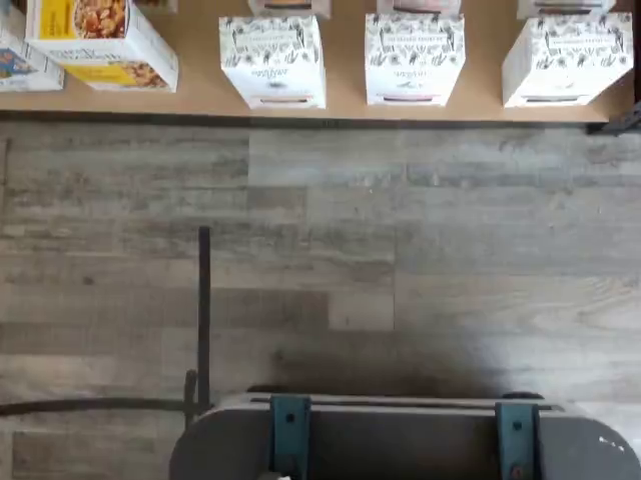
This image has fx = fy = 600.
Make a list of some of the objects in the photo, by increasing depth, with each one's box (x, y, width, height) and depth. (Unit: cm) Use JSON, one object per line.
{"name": "white patterned box", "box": [502, 13, 132, 94], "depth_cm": 73.2}
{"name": "white patterned box", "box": [365, 14, 101, 92], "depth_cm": 74.7}
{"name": "yellow and white box", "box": [219, 16, 107, 93], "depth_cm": 75.7}
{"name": "yellow and white box", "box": [26, 0, 152, 92], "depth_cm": 76.6}
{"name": "yellow and white box", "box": [0, 3, 64, 89], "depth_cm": 89.5}

